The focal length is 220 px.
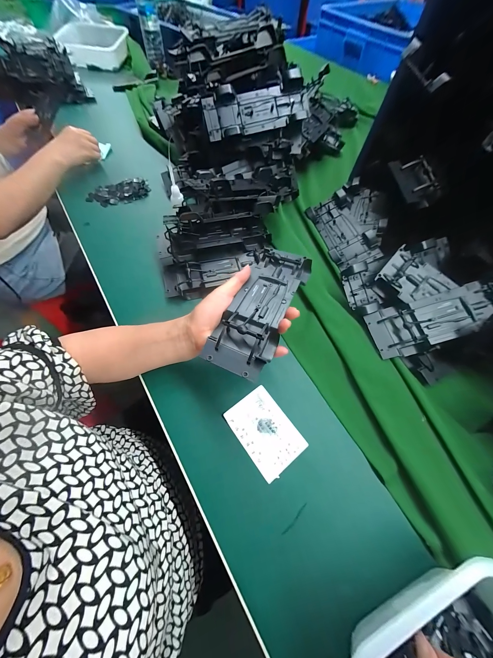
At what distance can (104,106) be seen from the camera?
73.8cm

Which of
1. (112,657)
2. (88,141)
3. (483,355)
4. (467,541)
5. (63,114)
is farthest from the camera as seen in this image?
(63,114)

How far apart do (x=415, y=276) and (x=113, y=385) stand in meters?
0.63

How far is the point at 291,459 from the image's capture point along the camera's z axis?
10.90 inches

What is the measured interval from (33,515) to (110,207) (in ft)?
1.76

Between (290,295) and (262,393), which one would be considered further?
(262,393)

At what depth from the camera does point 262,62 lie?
0.41 metres

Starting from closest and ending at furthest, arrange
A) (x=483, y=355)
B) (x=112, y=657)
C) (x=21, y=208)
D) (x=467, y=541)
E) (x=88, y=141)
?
(x=112, y=657) → (x=467, y=541) → (x=483, y=355) → (x=21, y=208) → (x=88, y=141)

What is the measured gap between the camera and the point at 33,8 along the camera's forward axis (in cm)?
91.6

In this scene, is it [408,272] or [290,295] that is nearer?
[290,295]

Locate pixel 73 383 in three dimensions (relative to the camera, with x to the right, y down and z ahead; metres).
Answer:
(-0.221, 0.069, 0.275)

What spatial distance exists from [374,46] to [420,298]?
122.7cm

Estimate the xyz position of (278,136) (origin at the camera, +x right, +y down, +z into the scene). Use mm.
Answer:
(62, -370, 415)

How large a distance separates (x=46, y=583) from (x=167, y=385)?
18.6 centimetres

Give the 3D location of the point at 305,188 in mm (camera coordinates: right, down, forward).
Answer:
(154, -366, 563)

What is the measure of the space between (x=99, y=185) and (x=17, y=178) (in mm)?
140

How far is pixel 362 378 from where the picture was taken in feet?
1.05

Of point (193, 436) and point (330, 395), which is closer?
point (193, 436)

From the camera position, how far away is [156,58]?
789 millimetres

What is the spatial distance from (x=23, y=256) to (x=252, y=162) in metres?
0.66

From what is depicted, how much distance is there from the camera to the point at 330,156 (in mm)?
600

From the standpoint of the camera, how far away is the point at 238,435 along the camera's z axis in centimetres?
28.7

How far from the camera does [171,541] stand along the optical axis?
11.01 inches
